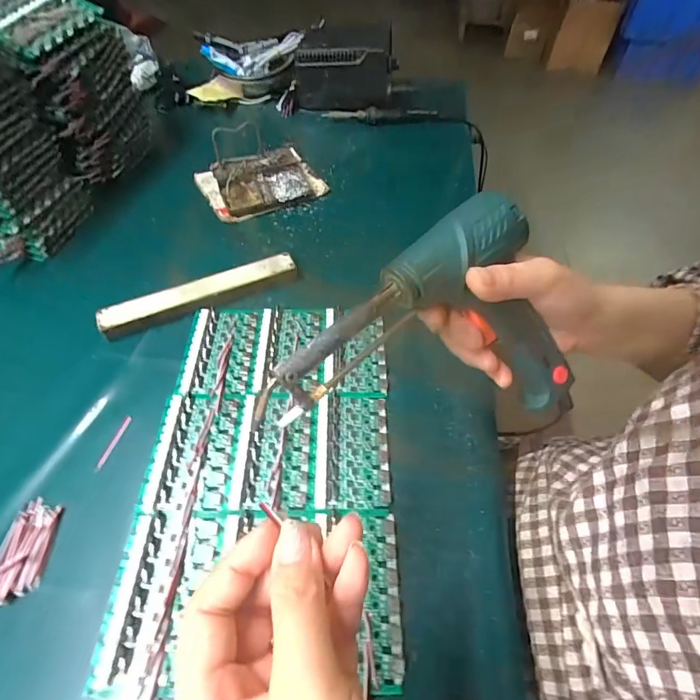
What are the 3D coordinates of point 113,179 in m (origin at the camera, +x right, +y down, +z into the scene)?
(-0.312, -0.225, 0.556)

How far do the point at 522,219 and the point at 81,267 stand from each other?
48.0 centimetres

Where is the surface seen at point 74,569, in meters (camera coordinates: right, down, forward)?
(-0.193, 0.154, 0.295)

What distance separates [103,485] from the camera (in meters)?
0.33

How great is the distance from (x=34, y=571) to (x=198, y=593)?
19.7 cm

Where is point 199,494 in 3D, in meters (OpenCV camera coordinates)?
(-0.114, 0.109, 0.319)

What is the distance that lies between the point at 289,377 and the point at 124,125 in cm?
53.4

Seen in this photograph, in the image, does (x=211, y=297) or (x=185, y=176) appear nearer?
(x=211, y=297)

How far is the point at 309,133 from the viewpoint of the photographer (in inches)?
25.43

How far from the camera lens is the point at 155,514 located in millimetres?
306

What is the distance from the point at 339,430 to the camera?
350 millimetres

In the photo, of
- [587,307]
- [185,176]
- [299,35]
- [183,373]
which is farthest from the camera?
[299,35]

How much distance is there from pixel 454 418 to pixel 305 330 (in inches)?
6.51

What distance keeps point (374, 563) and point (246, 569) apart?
0.459 ft

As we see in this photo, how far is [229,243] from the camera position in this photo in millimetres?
503

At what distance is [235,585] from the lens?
0.17 metres

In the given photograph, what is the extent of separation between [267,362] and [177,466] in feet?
0.38

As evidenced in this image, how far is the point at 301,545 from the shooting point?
0.577ft

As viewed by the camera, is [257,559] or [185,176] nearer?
[257,559]

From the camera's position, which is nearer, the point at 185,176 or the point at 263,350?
the point at 263,350

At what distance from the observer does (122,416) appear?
14.22 inches

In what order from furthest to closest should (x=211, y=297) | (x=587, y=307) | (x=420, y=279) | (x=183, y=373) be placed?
(x=211, y=297), (x=183, y=373), (x=587, y=307), (x=420, y=279)

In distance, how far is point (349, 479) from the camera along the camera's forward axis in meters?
0.33
